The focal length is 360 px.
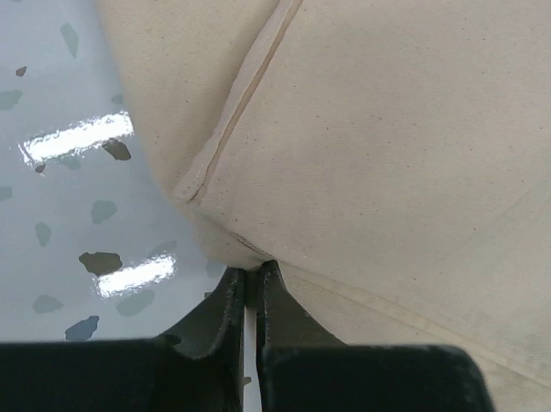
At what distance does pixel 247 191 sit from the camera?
5.88 inches

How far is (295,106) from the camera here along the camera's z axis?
0.155m

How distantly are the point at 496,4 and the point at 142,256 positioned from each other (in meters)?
0.205

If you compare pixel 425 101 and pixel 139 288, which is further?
pixel 139 288

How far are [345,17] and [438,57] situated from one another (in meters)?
0.047

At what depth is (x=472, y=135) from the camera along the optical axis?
164 mm

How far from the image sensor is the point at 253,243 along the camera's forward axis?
0.152 metres

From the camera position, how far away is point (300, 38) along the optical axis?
0.149 m

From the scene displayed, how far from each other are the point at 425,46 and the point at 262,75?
2.94 inches

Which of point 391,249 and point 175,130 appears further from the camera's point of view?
point 391,249

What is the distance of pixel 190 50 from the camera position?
0.141m

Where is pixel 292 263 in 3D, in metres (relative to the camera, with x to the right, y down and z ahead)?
(0.008, 0.026, 0.159)

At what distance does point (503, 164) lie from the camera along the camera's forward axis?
0.547 feet

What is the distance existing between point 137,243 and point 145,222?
12 millimetres

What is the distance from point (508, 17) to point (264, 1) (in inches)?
4.39

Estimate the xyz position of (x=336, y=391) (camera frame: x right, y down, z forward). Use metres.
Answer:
(0.005, 0.016, 0.031)

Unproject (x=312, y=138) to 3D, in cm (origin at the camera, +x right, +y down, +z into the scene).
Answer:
(1.6, -3.0, 15.8)

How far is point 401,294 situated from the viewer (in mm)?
170

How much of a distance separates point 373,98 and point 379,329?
110mm

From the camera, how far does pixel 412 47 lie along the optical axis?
0.511 ft
